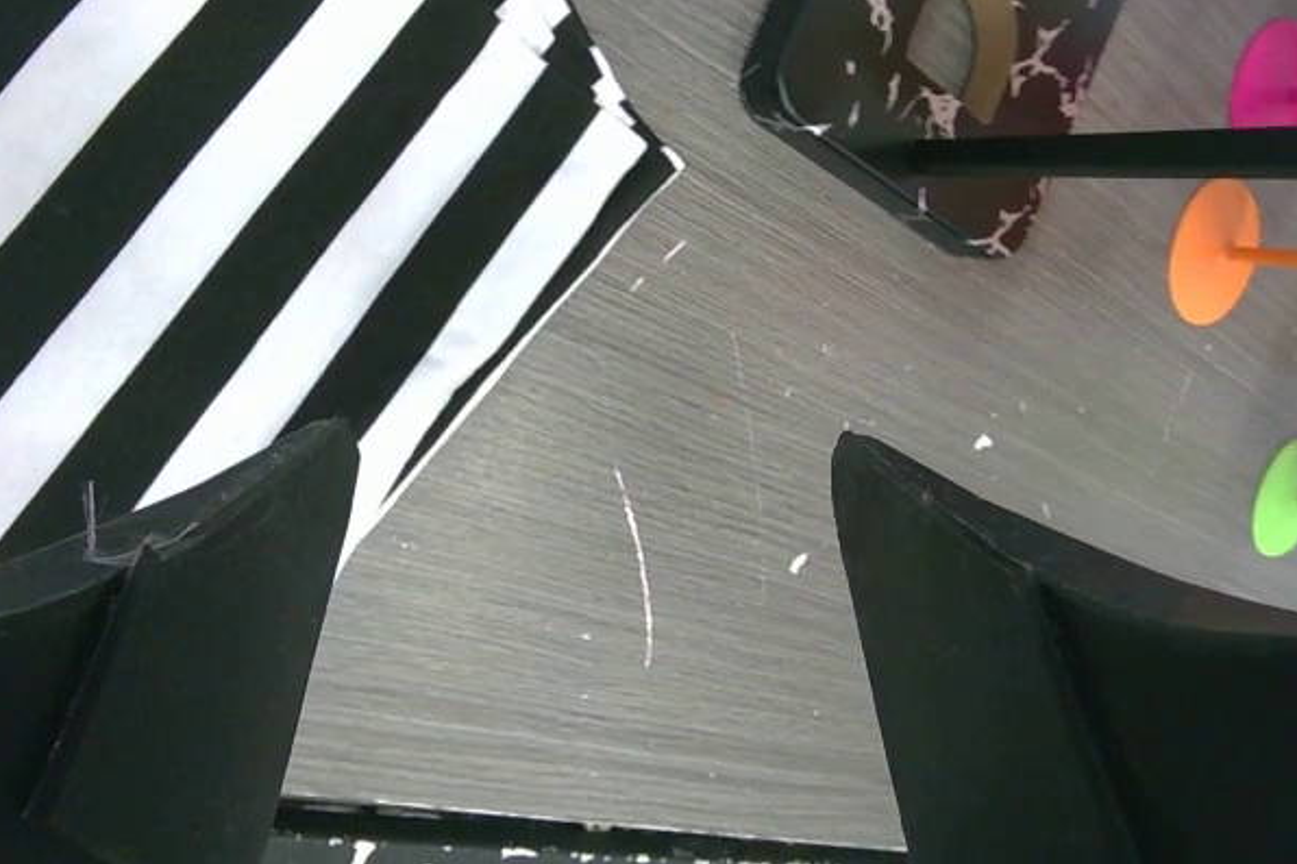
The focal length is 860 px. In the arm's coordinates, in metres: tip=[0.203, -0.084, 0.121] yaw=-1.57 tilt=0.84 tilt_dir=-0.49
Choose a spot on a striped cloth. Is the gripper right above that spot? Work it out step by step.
Striped cloth: pixel (279, 138)
Spot straight below the gripper: (430, 356)
Offset right in the picture: about -0.036 m
Offset up in the picture: about 0.057 m
Picture right, in the arm's axes = (cos(yaw), sin(yaw)) = (cos(-1.57), sin(-1.57)) = (0.001, -1.000)
Picture up, in the arm's axes = (-sin(yaw), cos(yaw)) = (1.000, 0.001)
Move = offset right * picture right + offset up * picture up = -0.036 * (0.001, -1.000) + 0.057 * (1.000, 0.001) = (0.057, 0.036) m
Goal = tip + move = (0.203, -0.084) + (0.057, 0.036) = (0.260, -0.048) m
Length of the move = sqrt(0.057^2 + 0.036^2) = 0.067 m
Lined up (within 0.02 m)? 0.067 >= 0.02, so no
